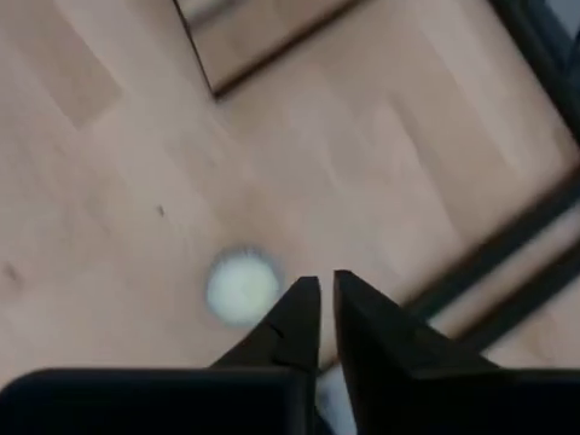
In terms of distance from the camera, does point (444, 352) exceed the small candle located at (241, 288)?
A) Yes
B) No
B)
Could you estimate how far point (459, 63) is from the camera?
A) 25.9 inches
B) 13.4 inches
B)
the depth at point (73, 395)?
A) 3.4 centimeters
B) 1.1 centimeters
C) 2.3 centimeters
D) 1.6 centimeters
A)
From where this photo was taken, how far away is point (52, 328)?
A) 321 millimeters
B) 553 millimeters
A)
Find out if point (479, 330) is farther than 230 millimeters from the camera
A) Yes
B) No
A)
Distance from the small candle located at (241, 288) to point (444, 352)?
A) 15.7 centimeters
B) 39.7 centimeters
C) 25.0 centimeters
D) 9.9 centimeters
C)
